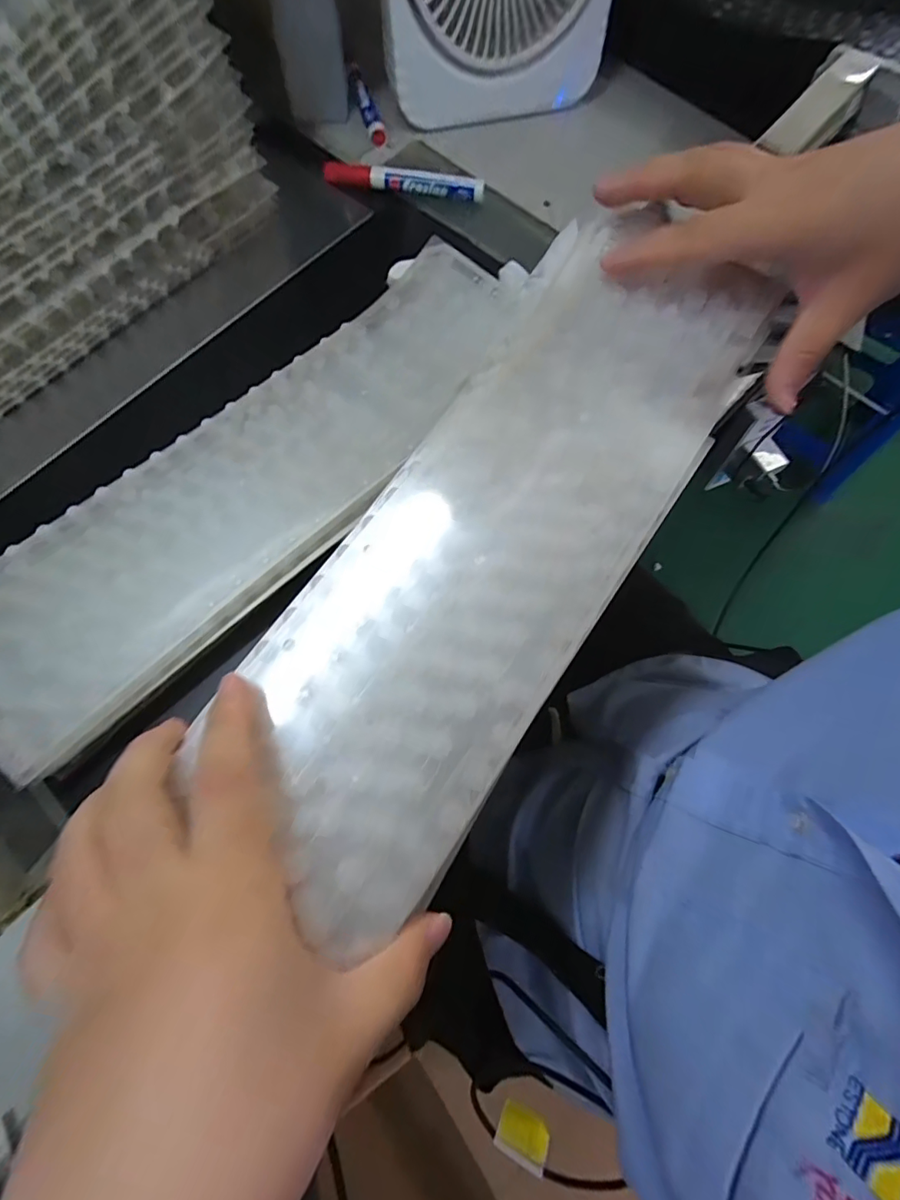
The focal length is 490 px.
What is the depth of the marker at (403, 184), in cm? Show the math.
Edges: (322, 171), (483, 190)
Actual size across the view ≈ 14.4 cm
Size in the image = √((483 - 322)² + (190 - 171)²) = 162 px
Distance = focal length × actual size / size in the image = 490 × 14.4 / 162 = 43.6 cm
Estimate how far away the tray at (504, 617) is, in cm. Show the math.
Edges: (749, 284), (330, 959)
Actual size across the view ≈ 37.9 cm
Size in the image = √((749 - 330)² + (959 - 284)²) = 794 px
Distance = focal length × actual size / size in the image = 490 × 37.9 / 794 = 23.4 cm
